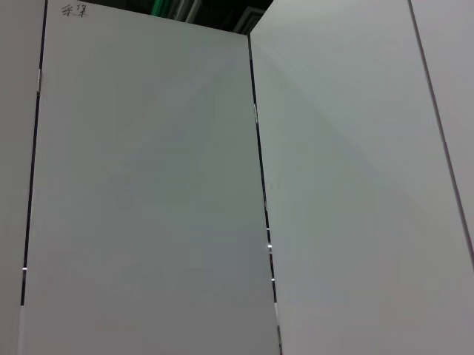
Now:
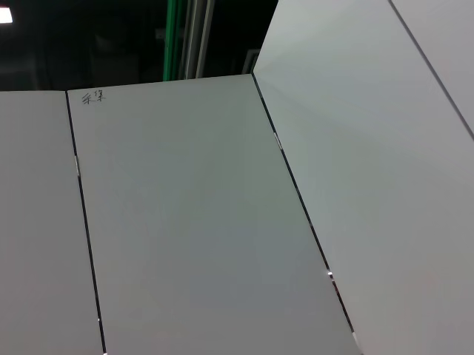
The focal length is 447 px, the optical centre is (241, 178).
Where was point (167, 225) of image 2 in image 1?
[120, 169]
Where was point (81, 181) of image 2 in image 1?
[39, 98]
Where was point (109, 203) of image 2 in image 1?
[64, 130]
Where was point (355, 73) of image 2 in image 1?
[353, 70]
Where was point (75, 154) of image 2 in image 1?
[40, 67]
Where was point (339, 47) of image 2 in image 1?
[345, 38]
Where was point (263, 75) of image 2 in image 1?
[260, 40]
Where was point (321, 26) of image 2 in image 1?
[333, 10]
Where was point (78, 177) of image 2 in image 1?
[38, 93]
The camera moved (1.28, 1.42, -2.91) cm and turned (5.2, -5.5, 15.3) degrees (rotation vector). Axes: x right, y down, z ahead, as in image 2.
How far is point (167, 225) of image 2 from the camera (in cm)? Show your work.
Match in image 1: (120, 169)
Lens distortion: small
Without the rotation = (120, 169) rotated by (-5.2, 5.5, -15.3) degrees = (171, 235)
Parallax in y = 235 − 225 = 10 px
Pixels from centre = 235 − 178 = 57 px
Depth = (focal length × move down − pixels from centre × move ahead) / parallax = (447 × 1.42 − 57 × (-2.91)) / 10 = (634.74 − (-165.87)) / 10 = 800.61 / 10 = 80.1 cm
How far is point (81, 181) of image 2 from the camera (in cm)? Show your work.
Match in image 1: (39, 98)
Lens distortion: small
Without the rotation = (39, 98) rotated by (-5.2, 5.5, -15.3) degrees = (82, 189)
Parallax in y = 189 − 181 = 8 px, too small to triangulate
Estimated depth ≈ 81.1 cm
